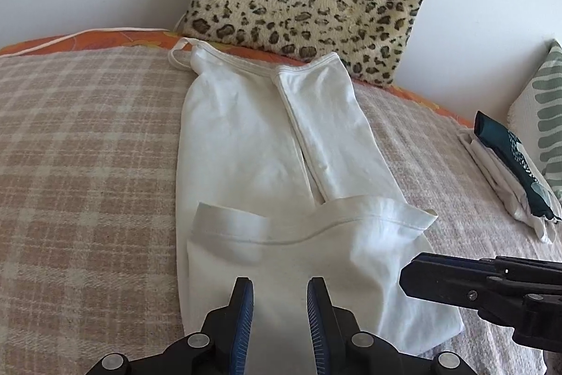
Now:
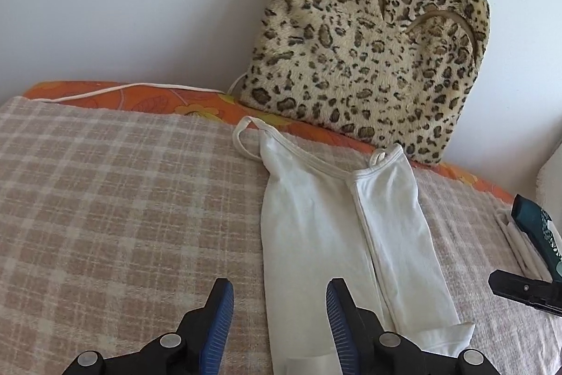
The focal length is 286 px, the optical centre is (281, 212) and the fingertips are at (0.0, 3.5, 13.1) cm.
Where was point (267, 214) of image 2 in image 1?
[188, 103]
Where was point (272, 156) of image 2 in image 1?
[200, 60]
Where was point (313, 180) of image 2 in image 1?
[241, 78]
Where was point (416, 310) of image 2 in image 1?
[352, 188]
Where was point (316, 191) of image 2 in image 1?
[242, 86]
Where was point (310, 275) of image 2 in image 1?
[227, 148]
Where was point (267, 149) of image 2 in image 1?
[195, 56]
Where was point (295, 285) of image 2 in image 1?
[210, 156]
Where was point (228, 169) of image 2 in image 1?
[160, 78]
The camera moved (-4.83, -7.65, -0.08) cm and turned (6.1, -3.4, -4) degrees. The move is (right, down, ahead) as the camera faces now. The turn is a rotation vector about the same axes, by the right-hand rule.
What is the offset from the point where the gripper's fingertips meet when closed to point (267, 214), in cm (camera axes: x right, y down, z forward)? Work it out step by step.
In image 1: (188, 103)
Lens distortion: too large to triangulate
Depth by eye: about 24.0 cm
Right of the camera = (x - centre x) * depth / focal length = (267 - 281) * 24.0 / 286 = -1.2 cm
Down from the camera = (y - centre y) * depth / focal length = (214 - 212) * 24.0 / 286 = 0.2 cm
Offset = (right, down, depth) - fingertips = (-1.2, 0.2, 24.0) - (0.0, 3.5, 13.1) = (-1.2, -3.3, 10.9) cm
Between the fingers? no
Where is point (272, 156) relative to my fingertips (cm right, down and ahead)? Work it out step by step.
In image 1: (200, 60)
Lens distortion: too large to triangulate
Depth by eye: about 27.4 cm
Right of the camera = (x - centre x) * depth / focal length = (272 - 281) * 27.4 / 286 = -0.9 cm
Down from the camera = (y - centre y) * depth / focal length = (156 - 212) * 27.4 / 286 = -5.4 cm
Offset = (right, down, depth) - fingertips = (-0.9, -5.4, 27.4) - (0.0, 3.5, 13.1) = (-0.9, -8.9, 14.3) cm
Between the fingers? no
